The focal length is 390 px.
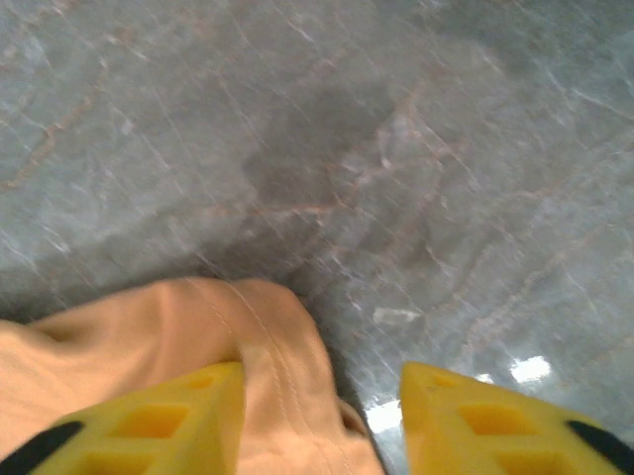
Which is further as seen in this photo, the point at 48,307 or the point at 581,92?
the point at 48,307

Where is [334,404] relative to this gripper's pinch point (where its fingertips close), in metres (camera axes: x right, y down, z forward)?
(0.004, 0.017, 0.024)

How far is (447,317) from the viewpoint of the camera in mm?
118

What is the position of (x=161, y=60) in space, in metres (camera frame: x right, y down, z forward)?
(-0.042, -0.046, 0.103)

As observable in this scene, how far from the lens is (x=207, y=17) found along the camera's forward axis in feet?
0.327

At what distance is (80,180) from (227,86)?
51 mm

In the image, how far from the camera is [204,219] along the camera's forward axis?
113mm

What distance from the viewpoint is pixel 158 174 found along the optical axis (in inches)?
4.35

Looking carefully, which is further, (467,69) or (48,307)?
(48,307)

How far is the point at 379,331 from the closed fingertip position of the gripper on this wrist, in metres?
0.033

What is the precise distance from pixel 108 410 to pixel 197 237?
56mm

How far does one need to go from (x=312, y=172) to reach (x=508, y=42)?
0.199 ft

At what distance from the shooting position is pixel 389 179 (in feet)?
0.355

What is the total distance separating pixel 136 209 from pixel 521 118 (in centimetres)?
11.1

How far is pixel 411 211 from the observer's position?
11.0 centimetres

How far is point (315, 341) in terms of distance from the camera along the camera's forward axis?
0.115 m

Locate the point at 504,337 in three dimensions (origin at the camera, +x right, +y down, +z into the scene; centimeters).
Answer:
(5.7, 3.2, 11.9)

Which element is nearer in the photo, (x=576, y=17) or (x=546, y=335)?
(x=576, y=17)

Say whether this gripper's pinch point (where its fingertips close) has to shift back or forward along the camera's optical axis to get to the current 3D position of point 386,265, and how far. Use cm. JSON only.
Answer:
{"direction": "forward", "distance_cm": 2.1}

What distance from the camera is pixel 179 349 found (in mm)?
105

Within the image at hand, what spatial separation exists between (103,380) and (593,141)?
0.499 feet

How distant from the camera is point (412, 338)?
12.0 cm

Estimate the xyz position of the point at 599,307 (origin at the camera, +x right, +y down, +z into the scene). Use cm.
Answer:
(8.4, 2.2, 11.5)

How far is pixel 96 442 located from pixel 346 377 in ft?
0.262

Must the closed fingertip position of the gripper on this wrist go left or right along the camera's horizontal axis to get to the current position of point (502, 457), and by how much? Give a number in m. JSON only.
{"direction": "right", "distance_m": 0.027}
